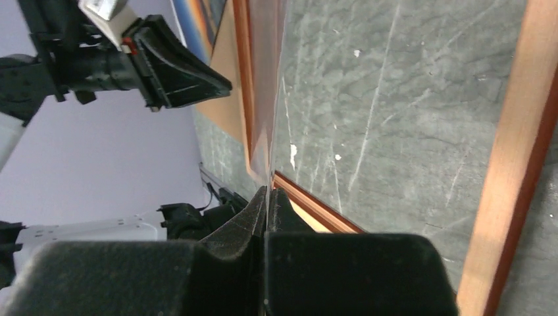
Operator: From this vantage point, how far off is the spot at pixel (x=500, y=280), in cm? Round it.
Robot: It's roughly 16 centimeters from the lens.
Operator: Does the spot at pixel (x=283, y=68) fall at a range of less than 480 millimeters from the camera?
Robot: Yes.
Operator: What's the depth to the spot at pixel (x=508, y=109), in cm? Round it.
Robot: Its depth is about 14 centimeters.
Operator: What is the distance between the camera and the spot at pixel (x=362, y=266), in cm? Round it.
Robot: The spot at pixel (x=362, y=266) sits about 3 centimeters away.
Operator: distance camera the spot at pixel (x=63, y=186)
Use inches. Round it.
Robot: Close to 26 inches.
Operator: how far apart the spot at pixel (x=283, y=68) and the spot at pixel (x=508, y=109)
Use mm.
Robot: Estimated: 222 millimeters.
